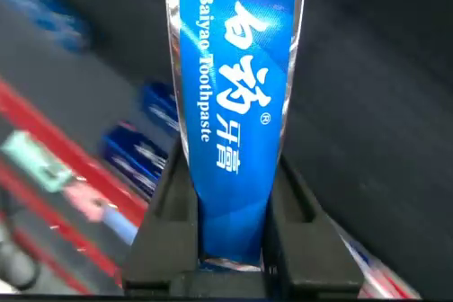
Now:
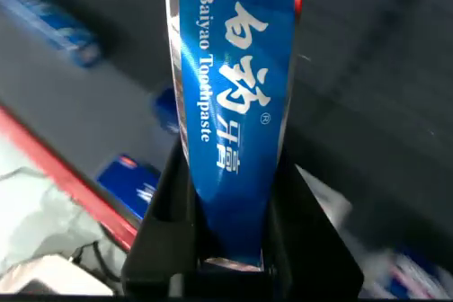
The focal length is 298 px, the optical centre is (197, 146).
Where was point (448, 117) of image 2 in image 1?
[327, 126]
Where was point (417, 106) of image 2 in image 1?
[311, 118]
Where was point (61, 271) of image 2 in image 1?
out of view
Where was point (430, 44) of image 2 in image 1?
[321, 78]
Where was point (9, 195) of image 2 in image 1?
out of view
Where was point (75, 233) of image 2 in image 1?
out of view
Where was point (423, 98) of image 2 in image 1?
[315, 113]
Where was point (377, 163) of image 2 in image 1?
[286, 154]
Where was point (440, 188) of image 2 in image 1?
[321, 173]
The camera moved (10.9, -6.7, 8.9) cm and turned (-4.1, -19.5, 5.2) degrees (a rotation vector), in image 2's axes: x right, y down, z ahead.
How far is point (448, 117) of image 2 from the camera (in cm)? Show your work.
In image 1: (327, 126)
Lens distortion: small
Without the rotation = (327, 126) rotated by (4.1, 19.5, -5.2) degrees = (473, 76)
Disparity in y = 76 - 117 = -41 px
Pixels from centre = 76 - 146 = -70 px
Depth = (focal length * move down - pixels from centre * move ahead) / disparity = (298 * (-6.7) - (-70) * 8.9) / (-41) = (-1996.6 - (-623)) / (-41) = -1373.6 / (-41) = 33.5 cm
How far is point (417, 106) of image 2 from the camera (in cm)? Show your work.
In image 1: (311, 118)
Lens distortion: small
Without the rotation = (311, 118) rotated by (4.1, 19.5, -5.2) degrees = (448, 69)
Disparity in y = 69 - 106 = -37 px
Pixels from centre = 69 - 146 = -77 px
Depth = (focal length * move down - pixels from centre * move ahead) / disparity = (298 * (-6.7) - (-77) * 8.9) / (-37) = (-1996.6 - (-685.3)) / (-37) = -1311.3 / (-37) = 35.4 cm
